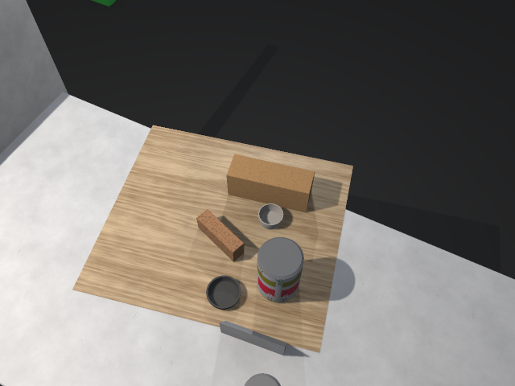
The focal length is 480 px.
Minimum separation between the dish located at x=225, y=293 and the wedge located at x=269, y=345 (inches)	0.7
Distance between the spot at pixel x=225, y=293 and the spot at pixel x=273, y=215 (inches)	7.1
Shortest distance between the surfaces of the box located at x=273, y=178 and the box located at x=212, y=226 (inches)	2.6
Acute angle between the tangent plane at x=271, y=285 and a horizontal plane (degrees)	90
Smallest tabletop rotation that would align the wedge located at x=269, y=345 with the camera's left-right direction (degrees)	20
